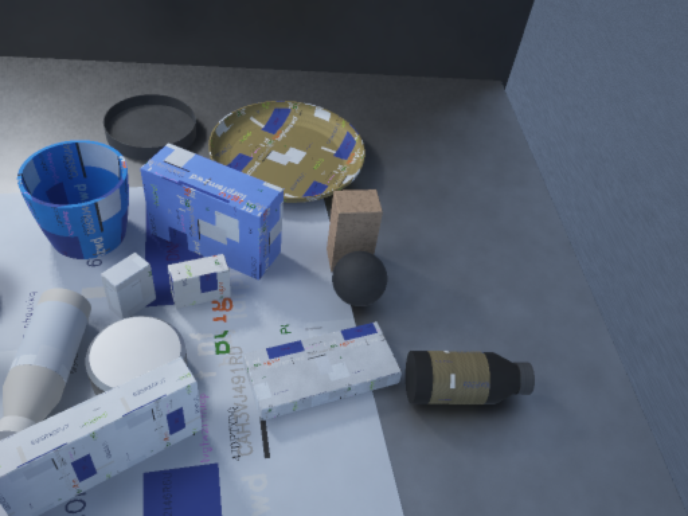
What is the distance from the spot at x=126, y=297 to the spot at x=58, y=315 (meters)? 0.063 m.
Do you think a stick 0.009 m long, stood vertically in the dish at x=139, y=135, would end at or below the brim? Yes.
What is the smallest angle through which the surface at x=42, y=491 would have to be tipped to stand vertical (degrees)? 0°.
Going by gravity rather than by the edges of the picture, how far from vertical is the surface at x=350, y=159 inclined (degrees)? 66°.
